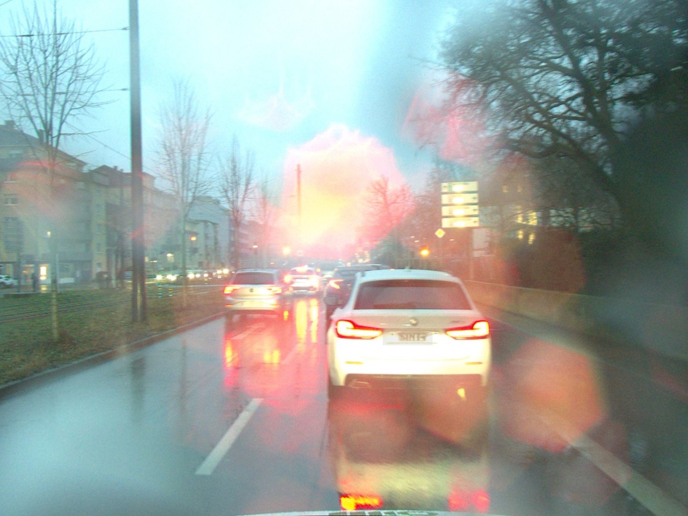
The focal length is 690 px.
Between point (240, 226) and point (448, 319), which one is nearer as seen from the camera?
point (448, 319)

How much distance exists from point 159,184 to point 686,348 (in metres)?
17.9

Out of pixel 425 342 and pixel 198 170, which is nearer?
pixel 425 342

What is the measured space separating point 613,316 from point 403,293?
7.53m

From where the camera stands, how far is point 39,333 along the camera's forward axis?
1629 cm

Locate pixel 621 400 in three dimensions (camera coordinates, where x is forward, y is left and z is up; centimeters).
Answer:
(1257, -503, -246)

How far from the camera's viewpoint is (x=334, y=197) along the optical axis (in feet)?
23.4

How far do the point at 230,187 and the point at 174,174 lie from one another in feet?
36.6

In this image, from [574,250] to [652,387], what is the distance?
412 inches

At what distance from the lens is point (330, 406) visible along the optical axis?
7051 mm

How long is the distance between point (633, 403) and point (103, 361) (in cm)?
913

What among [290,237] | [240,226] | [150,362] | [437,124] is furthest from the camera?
[290,237]

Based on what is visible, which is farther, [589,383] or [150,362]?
[589,383]

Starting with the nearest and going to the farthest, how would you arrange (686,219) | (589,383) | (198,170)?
1. (686,219)
2. (589,383)
3. (198,170)

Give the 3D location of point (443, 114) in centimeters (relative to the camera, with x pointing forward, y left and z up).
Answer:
(2810, -402, 553)

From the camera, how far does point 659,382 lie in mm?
8915

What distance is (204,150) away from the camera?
77.9ft

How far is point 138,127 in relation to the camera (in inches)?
712

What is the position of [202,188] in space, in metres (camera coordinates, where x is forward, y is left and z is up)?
(23.08, 4.69, 2.22)

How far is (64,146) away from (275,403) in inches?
317

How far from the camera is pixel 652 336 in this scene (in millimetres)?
11444

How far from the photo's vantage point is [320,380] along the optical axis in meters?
7.07

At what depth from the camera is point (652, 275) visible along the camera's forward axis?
15.4 meters
